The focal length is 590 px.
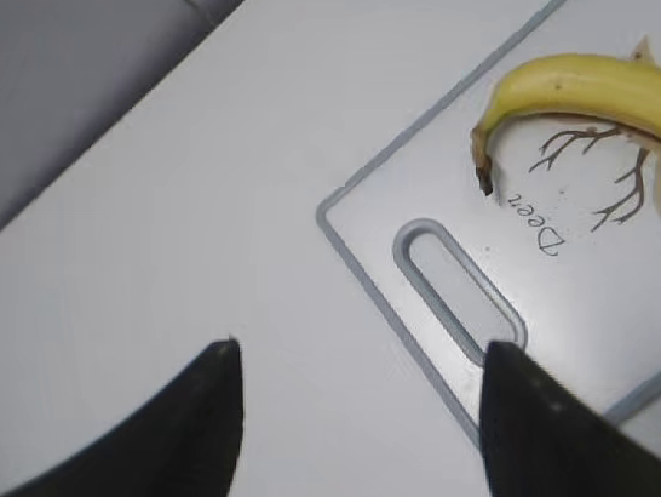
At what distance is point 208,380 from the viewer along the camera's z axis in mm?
100

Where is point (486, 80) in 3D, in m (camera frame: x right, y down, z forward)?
(0.106, -0.115, 0.400)

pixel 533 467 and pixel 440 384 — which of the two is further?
pixel 440 384

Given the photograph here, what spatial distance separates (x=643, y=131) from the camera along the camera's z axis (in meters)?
0.348

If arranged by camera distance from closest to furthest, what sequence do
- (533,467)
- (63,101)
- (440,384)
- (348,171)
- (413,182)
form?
(533,467) < (440,384) < (413,182) < (348,171) < (63,101)

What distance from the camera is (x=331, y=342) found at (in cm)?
40.8

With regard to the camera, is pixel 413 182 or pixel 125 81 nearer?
pixel 413 182

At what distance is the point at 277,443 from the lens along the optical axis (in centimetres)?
40.7

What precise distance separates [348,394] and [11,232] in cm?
37.5

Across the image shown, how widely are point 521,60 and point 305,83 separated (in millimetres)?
166

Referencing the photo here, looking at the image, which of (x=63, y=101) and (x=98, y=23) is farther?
(x=63, y=101)

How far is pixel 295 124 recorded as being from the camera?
1.519ft

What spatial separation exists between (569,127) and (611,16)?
0.257 ft

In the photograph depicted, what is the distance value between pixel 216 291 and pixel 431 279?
0.557 feet

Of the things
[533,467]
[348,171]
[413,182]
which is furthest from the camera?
[348,171]

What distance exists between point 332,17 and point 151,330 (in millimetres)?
286

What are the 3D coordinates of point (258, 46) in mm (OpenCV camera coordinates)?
(-61, -170, 498)

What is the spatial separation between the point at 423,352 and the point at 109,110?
0.379 metres

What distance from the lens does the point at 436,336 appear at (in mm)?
373

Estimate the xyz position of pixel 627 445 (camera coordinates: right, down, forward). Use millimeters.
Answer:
(40, 26, 80)

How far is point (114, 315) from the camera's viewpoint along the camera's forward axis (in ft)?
1.621

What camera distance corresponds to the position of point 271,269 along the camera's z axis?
1.449 feet

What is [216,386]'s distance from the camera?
101 mm
